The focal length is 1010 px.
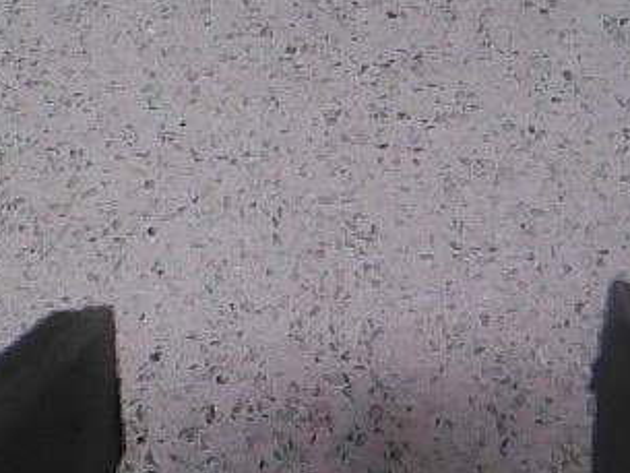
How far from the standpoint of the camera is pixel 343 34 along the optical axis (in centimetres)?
28.6

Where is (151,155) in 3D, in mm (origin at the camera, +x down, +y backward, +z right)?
(-22, -273, -44)

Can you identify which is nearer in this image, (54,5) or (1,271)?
(1,271)

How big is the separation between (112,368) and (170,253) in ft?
0.486

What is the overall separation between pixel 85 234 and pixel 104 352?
0.520ft

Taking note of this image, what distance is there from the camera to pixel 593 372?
0.232m

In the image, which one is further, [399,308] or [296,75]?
[296,75]

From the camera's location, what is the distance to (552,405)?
0.243 meters

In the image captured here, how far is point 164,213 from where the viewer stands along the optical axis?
0.266 m

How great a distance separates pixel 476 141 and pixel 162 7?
9.9 centimetres

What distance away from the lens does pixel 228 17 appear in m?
0.289

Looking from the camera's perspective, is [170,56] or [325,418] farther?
[170,56]

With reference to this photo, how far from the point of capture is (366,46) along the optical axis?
284 millimetres

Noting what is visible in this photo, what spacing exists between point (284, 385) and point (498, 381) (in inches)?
2.02

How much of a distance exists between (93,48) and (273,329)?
99 millimetres

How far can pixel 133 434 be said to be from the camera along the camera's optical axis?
0.797ft

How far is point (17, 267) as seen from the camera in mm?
262

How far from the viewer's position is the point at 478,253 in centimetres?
25.9

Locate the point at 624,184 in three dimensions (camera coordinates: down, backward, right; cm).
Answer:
(-1.4, -26.5, 8.2)

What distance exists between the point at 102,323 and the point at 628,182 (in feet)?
0.619

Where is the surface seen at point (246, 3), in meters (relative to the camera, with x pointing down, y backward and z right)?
(-0.068, -0.291, -0.020)
